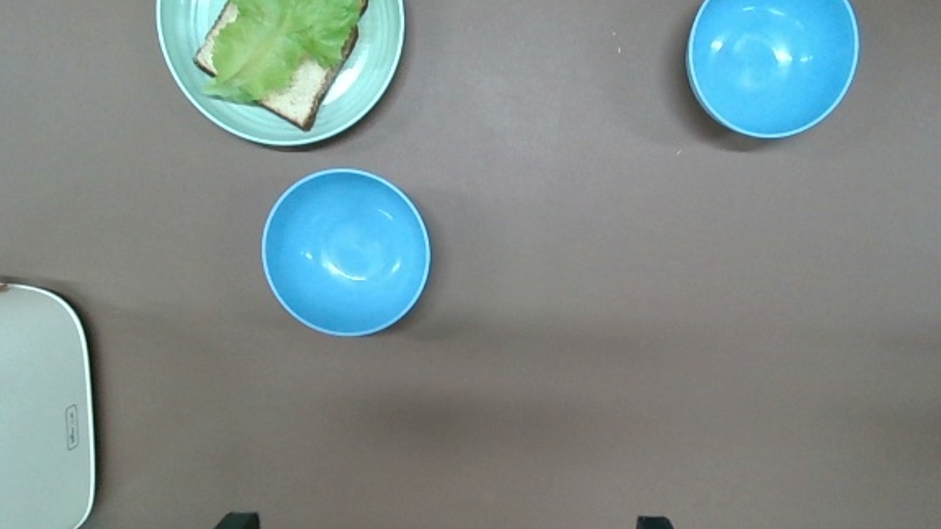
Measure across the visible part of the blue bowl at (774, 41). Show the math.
Actual span ≈ 13.0 cm
Edges: (688, 48), (858, 48)
Span in pixels = 858 − 688 = 170 px
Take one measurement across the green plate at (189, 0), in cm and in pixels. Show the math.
Actual span ≈ 20.0 cm
Edges: (157, 18), (403, 18)
Span in pixels = 403 − 157 = 246 px
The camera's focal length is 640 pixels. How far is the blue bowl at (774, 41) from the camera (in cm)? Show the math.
Depth = focal length × actual span ÷ span in pixels = 640 × 13.0 ÷ 170 = 48.9 cm
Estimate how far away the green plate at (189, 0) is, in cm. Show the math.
Depth = focal length × actual span ÷ span in pixels = 640 × 20.0 ÷ 246 = 52.0 cm
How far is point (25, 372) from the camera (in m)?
0.484
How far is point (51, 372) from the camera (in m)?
0.513
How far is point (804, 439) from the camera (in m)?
0.592
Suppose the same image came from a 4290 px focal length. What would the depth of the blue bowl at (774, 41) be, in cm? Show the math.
Depth = focal length × actual span ÷ span in pixels = 4290 × 13.0 ÷ 170 = 328.1 cm
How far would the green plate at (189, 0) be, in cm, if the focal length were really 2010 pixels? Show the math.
Depth = focal length × actual span ÷ span in pixels = 2010 × 20.0 ÷ 246 = 163.4 cm
